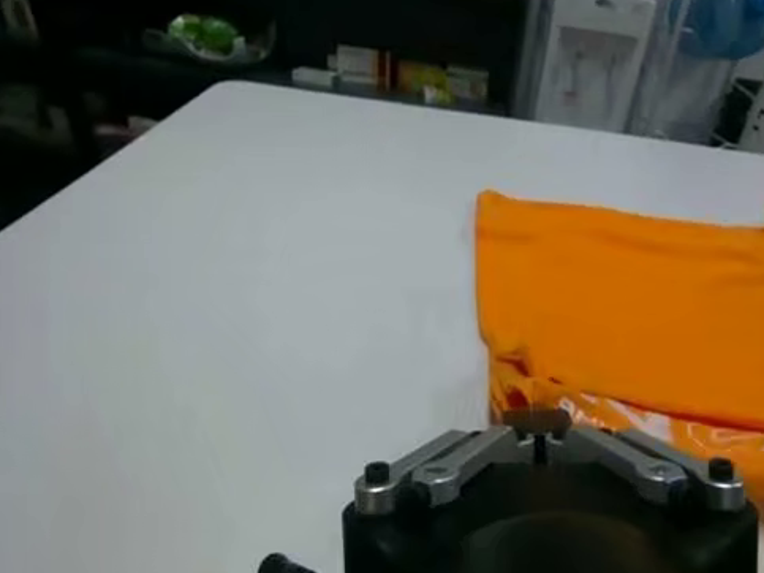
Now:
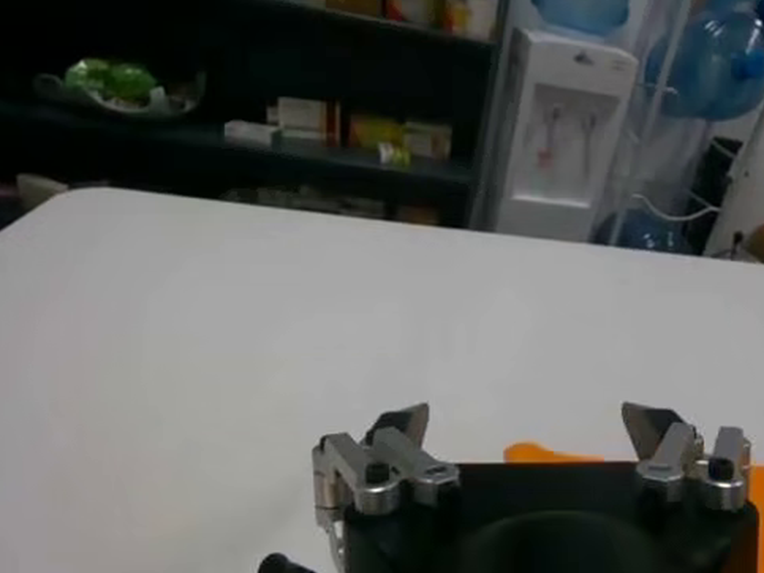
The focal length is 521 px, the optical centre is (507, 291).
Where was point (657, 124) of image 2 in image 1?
[676, 63]
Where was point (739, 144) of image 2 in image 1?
[758, 84]
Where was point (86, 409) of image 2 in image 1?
[262, 173]
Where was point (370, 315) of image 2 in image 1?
[411, 150]
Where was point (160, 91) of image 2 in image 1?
[241, 40]
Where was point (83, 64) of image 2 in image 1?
[180, 18]
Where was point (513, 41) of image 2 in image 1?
out of view
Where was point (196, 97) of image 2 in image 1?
[269, 46]
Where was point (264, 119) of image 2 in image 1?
[326, 65]
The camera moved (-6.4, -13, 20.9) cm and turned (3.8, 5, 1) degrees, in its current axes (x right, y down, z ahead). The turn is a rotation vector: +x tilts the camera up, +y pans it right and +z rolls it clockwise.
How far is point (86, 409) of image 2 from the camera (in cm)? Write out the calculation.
In image 1: (262, 173)
Lens distortion: small
Without the rotation = (262, 173) rotated by (-3.8, -5, -1) degrees = (206, 209)
Parallax in y = 209 − 409 = -200 px
Pixels from centre = 209 − 291 = -82 px
Depth = (focal length × move down − pixels from centre × move ahead) / parallax = (521 × (-13) − (-82) × 20.9) / (-200) = (-6773 − (-1713.8)) / (-200) = -5059.2 / (-200) = 25.3 cm
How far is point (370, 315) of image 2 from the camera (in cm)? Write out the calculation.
In image 1: (411, 150)
Lens distortion: small
Without the rotation = (411, 150) rotated by (-3.8, -5, -1) degrees = (363, 186)
Parallax in y = 186 − 315 = -129 px
Pixels from centre = 186 − 291 = -105 px
Depth = (focal length × move down − pixels from centre × move ahead) / parallax = (521 × (-13) − (-105) × 20.9) / (-129) = (-6773 − (-2194.5)) / (-129) = -4578.5 / (-129) = 35.5 cm
